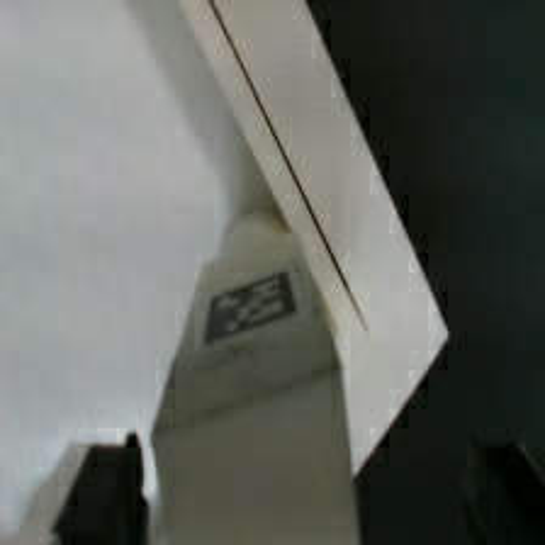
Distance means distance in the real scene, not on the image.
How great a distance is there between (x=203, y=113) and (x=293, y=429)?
94mm

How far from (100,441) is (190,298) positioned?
4.8 cm

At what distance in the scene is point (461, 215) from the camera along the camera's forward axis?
0.15 meters

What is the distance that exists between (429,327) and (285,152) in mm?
59

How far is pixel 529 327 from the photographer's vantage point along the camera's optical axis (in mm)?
164

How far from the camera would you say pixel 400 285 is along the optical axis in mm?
127

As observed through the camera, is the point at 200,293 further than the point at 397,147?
No

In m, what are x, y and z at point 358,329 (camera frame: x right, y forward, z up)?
(0.027, 0.127, -0.011)

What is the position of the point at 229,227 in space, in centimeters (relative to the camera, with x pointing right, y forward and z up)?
(-1.7, 14.4, 0.9)

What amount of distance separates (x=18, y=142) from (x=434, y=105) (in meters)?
0.15

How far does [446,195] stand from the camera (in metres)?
0.15

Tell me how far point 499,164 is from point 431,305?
5.3 centimetres

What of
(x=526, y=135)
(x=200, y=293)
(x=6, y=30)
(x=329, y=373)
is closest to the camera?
(x=329, y=373)

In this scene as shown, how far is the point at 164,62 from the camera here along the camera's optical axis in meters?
0.13

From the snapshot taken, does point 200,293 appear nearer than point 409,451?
Yes

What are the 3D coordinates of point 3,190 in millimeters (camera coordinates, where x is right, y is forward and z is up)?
(-96, 136, 15)

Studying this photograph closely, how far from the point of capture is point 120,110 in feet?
0.44

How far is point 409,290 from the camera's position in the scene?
0.13 meters

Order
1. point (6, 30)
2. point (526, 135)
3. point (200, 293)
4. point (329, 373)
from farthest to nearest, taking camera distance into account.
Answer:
point (526, 135), point (6, 30), point (200, 293), point (329, 373)

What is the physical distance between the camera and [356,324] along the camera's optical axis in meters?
0.13

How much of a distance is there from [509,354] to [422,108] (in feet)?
0.24

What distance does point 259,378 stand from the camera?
65 millimetres

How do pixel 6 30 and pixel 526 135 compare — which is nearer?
pixel 6 30
